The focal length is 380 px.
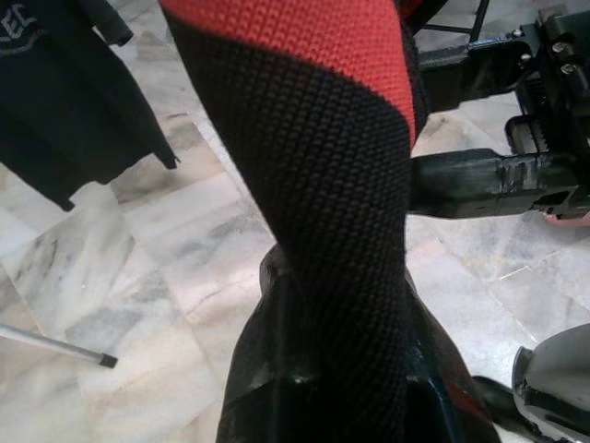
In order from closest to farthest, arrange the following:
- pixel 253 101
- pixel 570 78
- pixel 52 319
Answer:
1. pixel 253 101
2. pixel 570 78
3. pixel 52 319

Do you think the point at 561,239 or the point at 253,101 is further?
the point at 561,239

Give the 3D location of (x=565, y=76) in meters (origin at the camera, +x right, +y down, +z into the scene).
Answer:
(0.086, -0.047, 0.122)

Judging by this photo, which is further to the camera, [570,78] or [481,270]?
[481,270]

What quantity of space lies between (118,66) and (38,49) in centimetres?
12.6

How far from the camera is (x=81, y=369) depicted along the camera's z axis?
2.817 feet

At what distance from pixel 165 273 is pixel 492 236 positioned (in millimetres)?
791

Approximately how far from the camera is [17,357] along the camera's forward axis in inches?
35.32

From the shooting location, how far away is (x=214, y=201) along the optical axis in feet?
3.338

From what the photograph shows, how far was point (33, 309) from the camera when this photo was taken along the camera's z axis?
94.8cm

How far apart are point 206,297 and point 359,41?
89.1cm

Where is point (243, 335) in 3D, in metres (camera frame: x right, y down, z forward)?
(-0.011, 0.024, 0.078)

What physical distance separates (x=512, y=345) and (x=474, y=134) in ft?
1.847

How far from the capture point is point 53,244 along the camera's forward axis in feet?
3.389

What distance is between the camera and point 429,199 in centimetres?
13.4

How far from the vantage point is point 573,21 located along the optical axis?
0.409 feet

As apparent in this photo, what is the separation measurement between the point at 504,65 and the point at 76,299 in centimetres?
105.4

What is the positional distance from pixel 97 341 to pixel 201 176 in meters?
0.488

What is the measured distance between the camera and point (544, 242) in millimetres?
856

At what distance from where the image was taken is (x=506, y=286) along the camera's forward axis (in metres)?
0.818

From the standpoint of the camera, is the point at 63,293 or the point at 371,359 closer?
the point at 371,359

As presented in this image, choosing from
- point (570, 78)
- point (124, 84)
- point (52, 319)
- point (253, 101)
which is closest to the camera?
point (253, 101)

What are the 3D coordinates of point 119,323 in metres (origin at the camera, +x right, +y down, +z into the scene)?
(-0.428, 0.243, 0.895)
